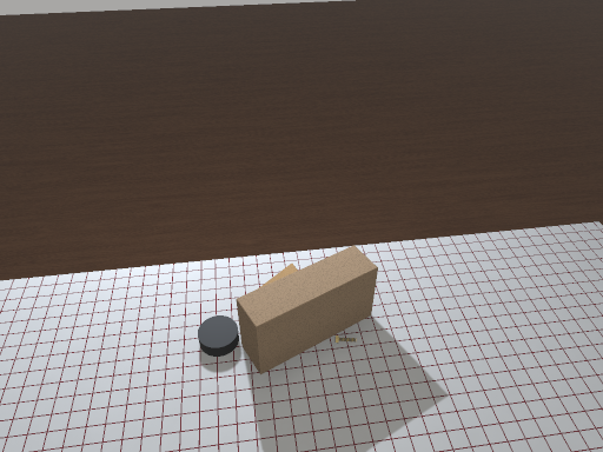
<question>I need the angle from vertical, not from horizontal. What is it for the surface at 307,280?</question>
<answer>Around 90 degrees</answer>
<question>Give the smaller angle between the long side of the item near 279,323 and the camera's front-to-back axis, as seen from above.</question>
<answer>Around 57 degrees</answer>
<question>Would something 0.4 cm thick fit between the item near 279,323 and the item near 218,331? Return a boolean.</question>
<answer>True</answer>
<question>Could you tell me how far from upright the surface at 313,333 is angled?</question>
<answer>Around 0 degrees</answer>
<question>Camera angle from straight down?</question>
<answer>Around 50 degrees</answer>
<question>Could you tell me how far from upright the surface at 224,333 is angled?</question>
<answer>Around 90 degrees</answer>
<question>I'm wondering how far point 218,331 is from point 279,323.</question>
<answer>Around 11.9 cm</answer>
